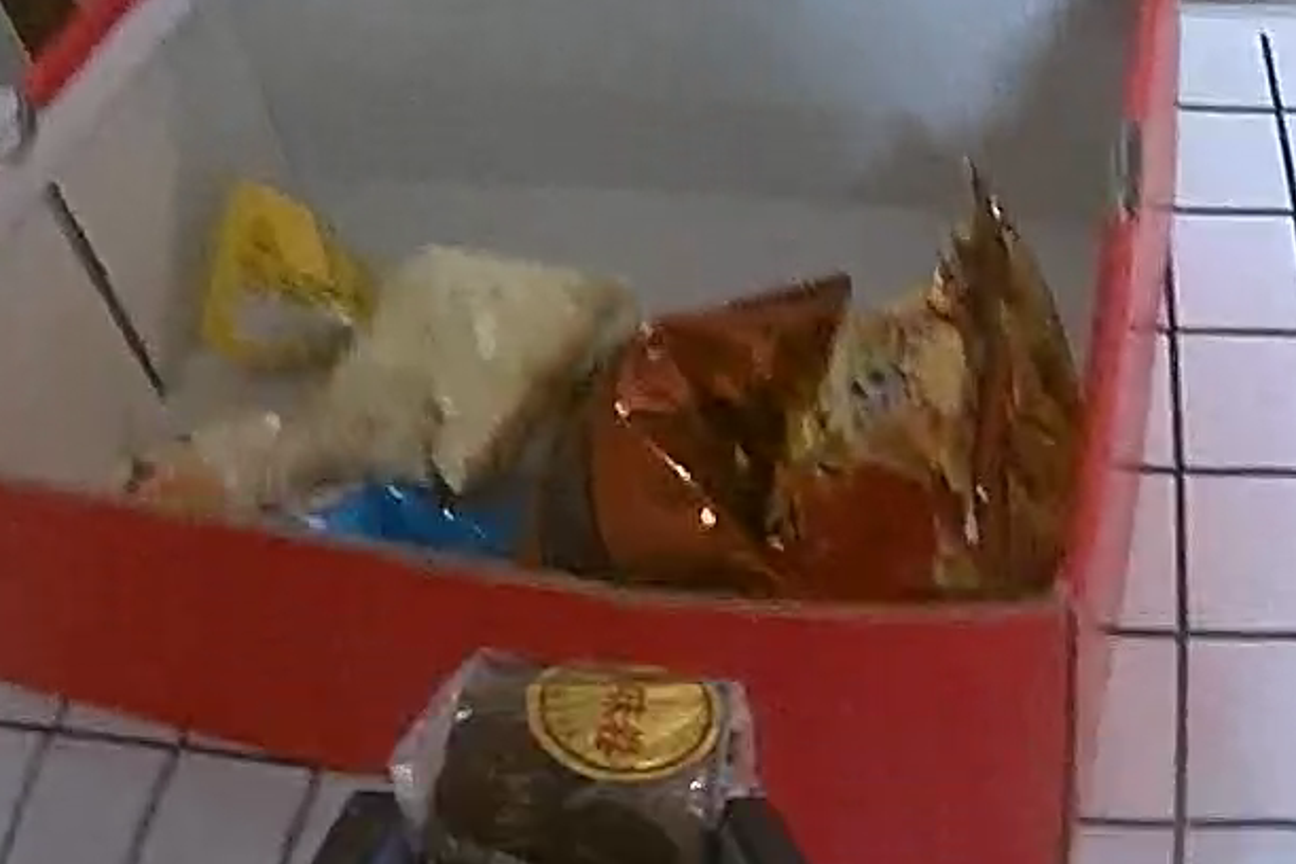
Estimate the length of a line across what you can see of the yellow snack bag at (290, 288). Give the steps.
Real span ≈ 4.6 cm
Edges: (274, 369), (306, 208)
Span in pixels = √((306 − 274)² + (369 − 208)²) = 164 px
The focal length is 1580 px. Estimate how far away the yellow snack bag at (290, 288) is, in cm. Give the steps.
Depth = focal length × real span ÷ span in pixels = 1580 × 4.6 ÷ 164 = 44.3 cm
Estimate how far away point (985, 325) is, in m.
0.297
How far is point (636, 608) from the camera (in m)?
0.233
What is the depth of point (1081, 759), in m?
0.270
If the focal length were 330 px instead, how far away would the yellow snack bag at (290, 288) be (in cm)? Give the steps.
Depth = focal length × real span ÷ span in pixels = 330 × 4.6 ÷ 164 = 9.3 cm
